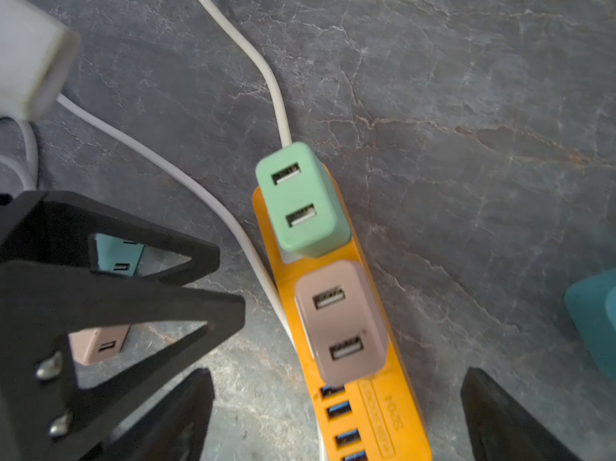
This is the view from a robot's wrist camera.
**If you crop this photo a little at a time from the top edge, which of the beige plug at (347, 334) or the glossy orange power strip gets cut off first?**
the beige plug

**Ranked by vertical place in the image, with rank 1 nearest the top edge, which of the teal plug at (307, 217) or the glossy orange power strip has the higher-numbered rank?**
the glossy orange power strip

